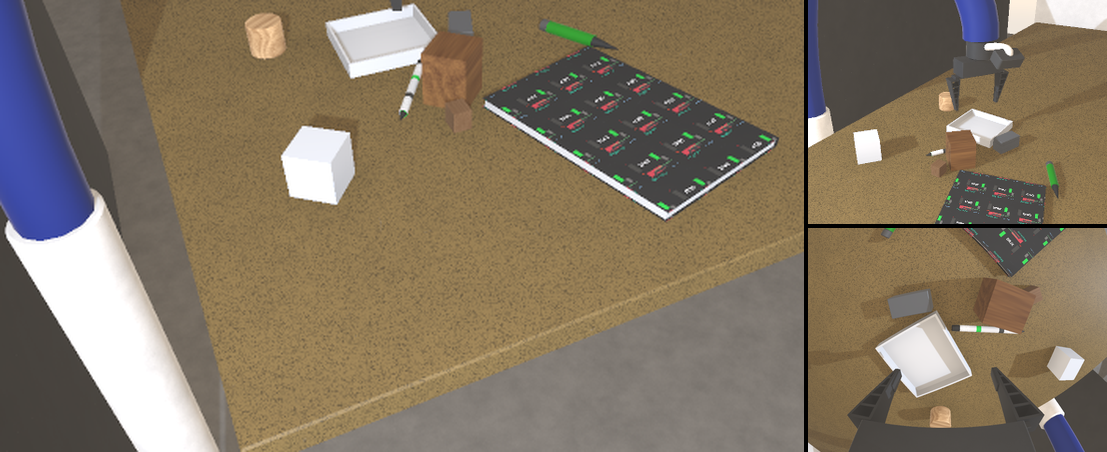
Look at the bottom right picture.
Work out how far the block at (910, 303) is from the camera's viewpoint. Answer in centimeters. 18 centimeters
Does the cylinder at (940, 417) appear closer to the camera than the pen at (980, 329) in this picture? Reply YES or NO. NO
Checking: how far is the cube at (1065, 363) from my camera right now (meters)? 0.23 meters
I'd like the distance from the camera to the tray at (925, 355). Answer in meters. 0.25 meters
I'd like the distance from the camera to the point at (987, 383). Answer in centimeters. 29 centimeters
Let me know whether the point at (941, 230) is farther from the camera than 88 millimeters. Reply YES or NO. YES
